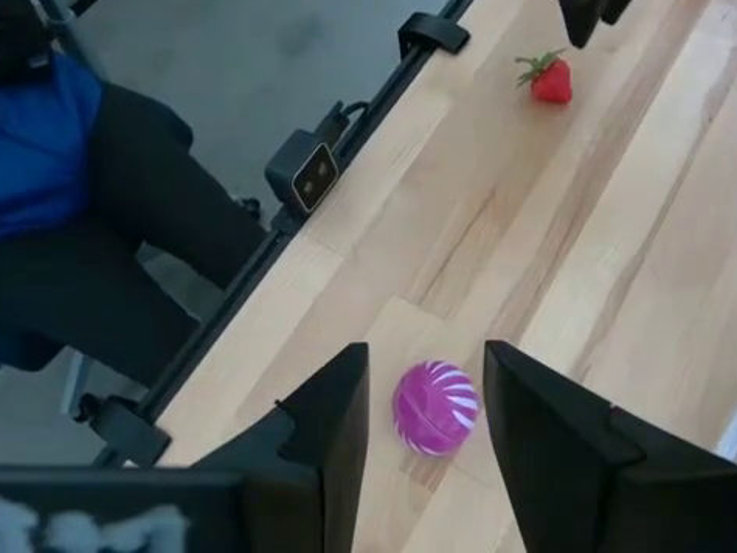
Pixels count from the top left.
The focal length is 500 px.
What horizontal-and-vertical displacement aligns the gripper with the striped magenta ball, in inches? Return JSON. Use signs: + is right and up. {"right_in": 0.9, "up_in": -4.6}
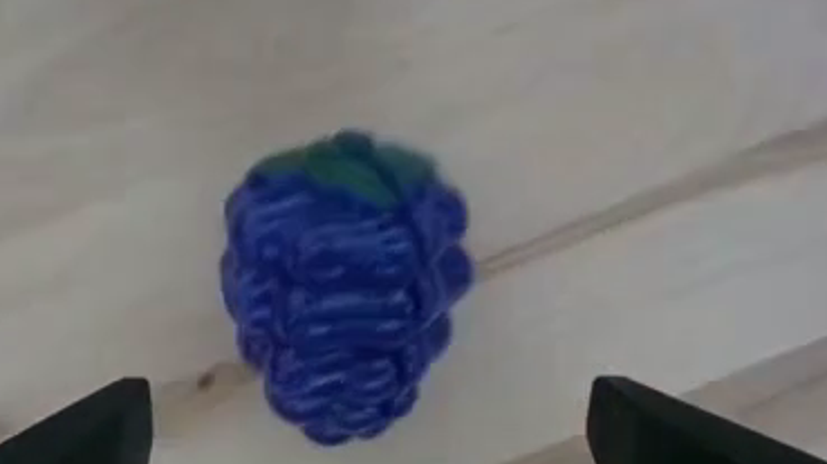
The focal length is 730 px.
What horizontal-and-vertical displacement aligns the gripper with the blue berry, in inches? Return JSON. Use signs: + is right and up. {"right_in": -0.1, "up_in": 0.5}
